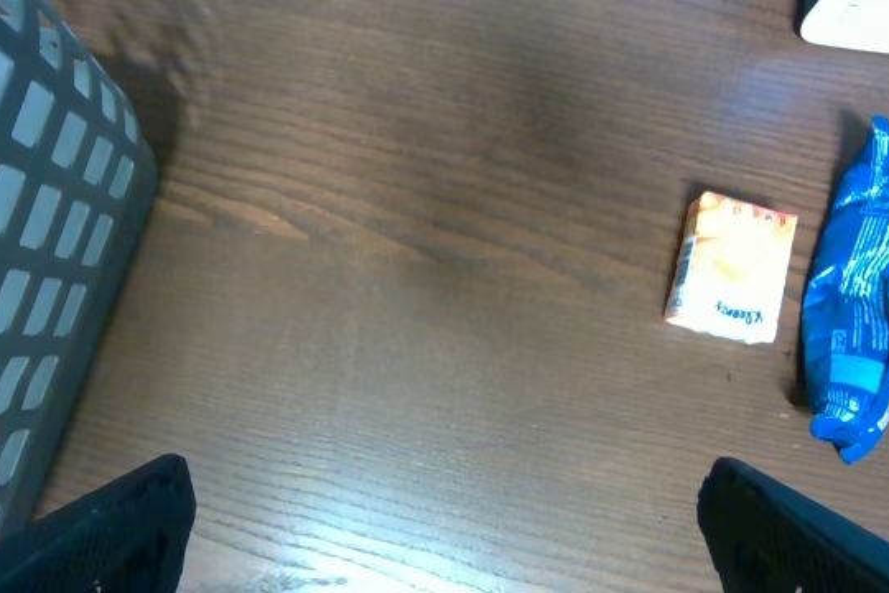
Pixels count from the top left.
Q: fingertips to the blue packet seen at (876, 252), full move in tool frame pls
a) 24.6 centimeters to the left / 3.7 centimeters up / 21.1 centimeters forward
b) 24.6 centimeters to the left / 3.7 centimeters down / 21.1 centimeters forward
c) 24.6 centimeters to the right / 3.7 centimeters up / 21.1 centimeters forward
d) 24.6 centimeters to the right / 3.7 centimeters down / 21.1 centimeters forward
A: d)
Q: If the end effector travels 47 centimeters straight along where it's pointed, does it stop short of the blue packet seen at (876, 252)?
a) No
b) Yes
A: a)
